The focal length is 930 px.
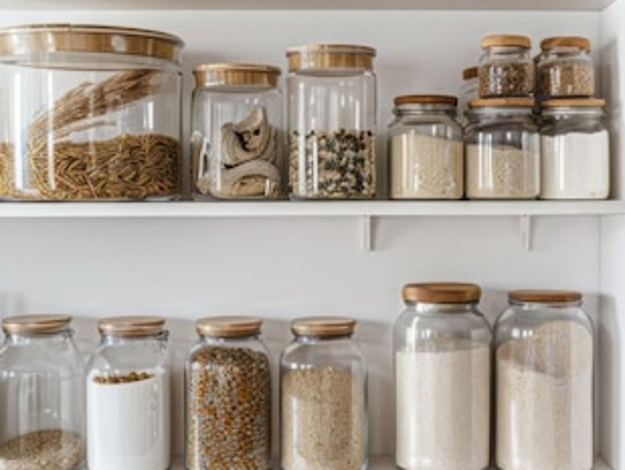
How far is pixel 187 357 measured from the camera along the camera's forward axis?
1.69 meters

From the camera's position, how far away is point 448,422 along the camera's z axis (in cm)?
160

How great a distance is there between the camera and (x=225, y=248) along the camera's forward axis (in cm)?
182

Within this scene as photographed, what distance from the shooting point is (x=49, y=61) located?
158 centimetres

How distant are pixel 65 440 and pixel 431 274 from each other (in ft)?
2.43

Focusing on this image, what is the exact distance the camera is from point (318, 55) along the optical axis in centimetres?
156

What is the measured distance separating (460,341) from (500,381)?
0.11 metres

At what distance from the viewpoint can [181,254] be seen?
1.82 m

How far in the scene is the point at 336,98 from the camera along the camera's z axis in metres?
1.61

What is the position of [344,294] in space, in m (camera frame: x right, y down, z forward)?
(0.06, 0.12, 1.81)

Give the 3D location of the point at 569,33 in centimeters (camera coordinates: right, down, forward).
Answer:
(50, -39, 178)

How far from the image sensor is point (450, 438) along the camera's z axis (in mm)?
1597

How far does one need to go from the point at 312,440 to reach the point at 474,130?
60 cm

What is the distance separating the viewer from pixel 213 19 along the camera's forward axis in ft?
5.89

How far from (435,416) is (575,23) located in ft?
2.63

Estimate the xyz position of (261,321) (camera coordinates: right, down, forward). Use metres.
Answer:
(-0.09, 0.16, 1.74)

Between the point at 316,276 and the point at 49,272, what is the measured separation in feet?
1.71

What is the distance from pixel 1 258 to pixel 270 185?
1.97ft
